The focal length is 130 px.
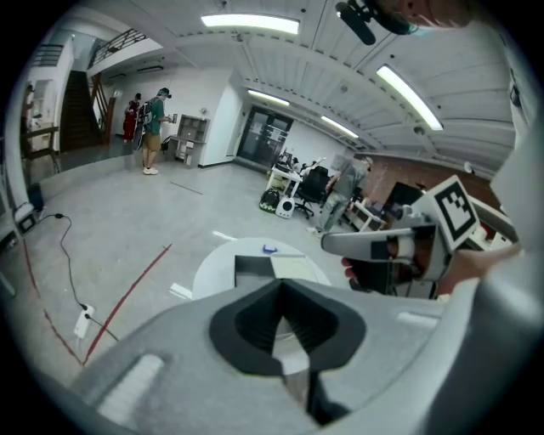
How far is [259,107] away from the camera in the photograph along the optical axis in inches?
159.44

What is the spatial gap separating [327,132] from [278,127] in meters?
1.87

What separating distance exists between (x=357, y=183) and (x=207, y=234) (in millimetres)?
2299

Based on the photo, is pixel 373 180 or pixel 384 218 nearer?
pixel 384 218

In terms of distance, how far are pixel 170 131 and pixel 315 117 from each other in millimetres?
4282

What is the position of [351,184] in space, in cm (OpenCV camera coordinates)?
(122.8, -50.6, 191.8)

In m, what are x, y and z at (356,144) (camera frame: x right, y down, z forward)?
(3.075, -2.735, 4.136)

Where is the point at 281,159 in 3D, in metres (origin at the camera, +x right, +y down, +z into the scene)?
(0.112, -1.319, 2.867)

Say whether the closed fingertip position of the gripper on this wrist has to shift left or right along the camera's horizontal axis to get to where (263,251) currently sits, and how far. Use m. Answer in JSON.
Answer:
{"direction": "left", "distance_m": 0.062}

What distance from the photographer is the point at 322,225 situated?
7.628ft

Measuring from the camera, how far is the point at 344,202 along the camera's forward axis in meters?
2.05

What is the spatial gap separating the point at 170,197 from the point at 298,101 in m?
3.83

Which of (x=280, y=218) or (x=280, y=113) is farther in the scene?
(x=280, y=113)

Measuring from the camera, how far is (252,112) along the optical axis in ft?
13.60

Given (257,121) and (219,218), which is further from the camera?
(257,121)

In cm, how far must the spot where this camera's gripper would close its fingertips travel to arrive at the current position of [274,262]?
30.3

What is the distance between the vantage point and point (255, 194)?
2.80 m

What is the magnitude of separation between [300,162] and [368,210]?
3.12m

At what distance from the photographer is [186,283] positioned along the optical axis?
78.7 cm

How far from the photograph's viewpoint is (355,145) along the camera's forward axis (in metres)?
4.17

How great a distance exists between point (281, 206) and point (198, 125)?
2.86m

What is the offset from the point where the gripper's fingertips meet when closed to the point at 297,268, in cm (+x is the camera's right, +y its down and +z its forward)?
(6.1, 12.2, 29.5)

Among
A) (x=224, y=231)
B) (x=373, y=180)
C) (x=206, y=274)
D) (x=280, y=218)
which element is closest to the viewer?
(x=206, y=274)

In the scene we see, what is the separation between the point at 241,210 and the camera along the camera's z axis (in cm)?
202.4

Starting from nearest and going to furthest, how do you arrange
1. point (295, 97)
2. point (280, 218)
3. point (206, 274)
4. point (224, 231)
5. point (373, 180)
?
point (206, 274) < point (224, 231) < point (280, 218) < point (295, 97) < point (373, 180)

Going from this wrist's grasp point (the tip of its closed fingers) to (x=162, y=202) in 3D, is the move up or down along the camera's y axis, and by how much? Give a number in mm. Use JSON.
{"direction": "up", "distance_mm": 223}

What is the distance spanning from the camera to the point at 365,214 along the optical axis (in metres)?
3.28
